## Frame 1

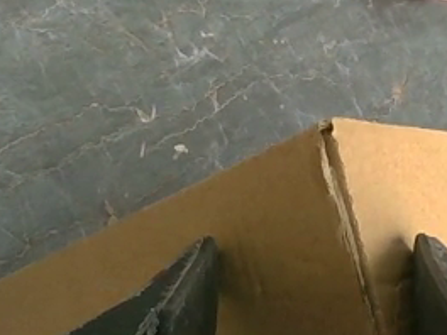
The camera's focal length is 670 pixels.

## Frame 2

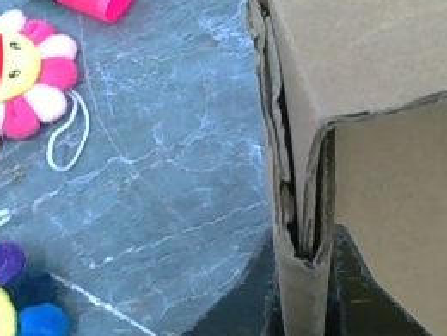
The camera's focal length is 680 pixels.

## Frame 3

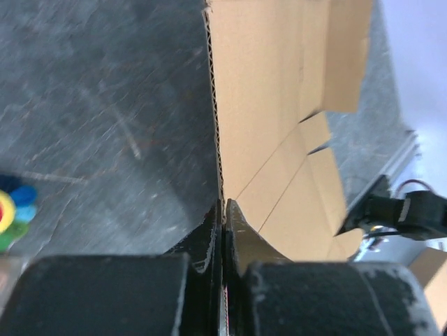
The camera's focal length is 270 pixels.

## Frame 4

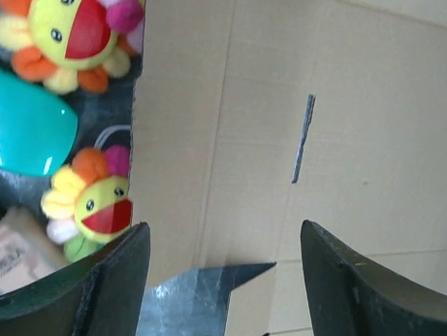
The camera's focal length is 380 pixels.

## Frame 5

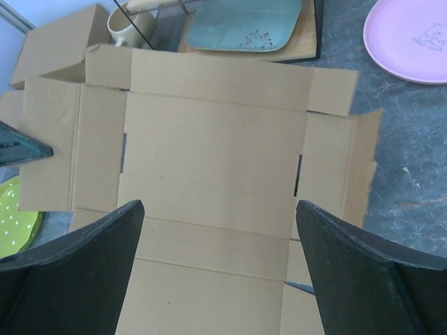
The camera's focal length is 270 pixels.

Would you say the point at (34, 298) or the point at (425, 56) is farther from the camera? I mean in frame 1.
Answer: the point at (425, 56)
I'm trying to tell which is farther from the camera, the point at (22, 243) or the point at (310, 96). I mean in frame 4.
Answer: the point at (310, 96)
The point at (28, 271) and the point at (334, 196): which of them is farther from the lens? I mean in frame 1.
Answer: the point at (28, 271)
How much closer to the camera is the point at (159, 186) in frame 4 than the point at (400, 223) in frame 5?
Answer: 14.5 cm
